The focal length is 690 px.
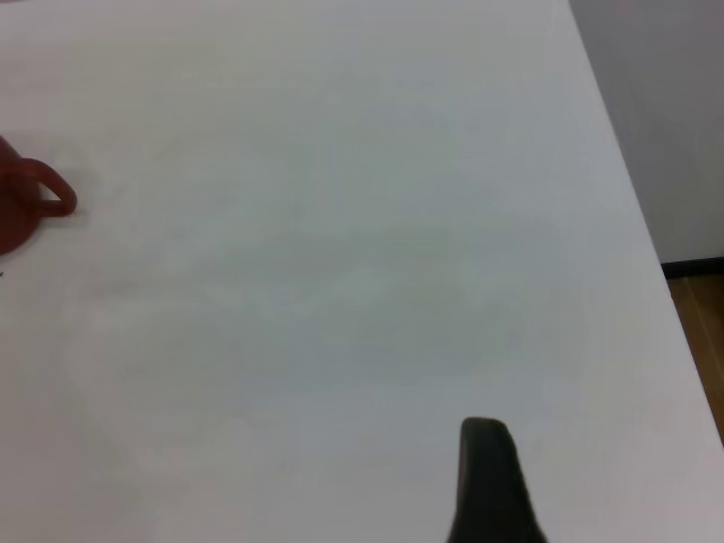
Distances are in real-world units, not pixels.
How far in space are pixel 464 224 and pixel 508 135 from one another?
0.351 ft

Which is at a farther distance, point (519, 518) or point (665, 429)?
point (665, 429)

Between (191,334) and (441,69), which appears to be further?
(441,69)

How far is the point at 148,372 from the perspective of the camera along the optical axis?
511 millimetres

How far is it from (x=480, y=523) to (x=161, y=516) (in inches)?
16.39

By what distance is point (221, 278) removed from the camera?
1.801 feet

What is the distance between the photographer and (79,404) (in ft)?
1.638

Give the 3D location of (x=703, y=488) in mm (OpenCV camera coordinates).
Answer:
(234, 143, 469)

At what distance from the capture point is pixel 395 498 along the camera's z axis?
46.5 cm

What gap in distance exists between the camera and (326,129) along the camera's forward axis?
2.049ft

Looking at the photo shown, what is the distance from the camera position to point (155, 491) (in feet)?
1.538

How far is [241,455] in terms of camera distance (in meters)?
0.480

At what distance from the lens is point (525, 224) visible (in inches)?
22.55

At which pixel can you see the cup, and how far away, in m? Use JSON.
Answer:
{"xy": [28, 204], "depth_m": 0.550}

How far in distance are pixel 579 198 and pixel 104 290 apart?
39.7 centimetres

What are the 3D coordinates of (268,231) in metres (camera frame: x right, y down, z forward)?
(-0.072, -0.038, 0.571)

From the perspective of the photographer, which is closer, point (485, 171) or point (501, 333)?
point (501, 333)

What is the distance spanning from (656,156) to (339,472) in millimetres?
897
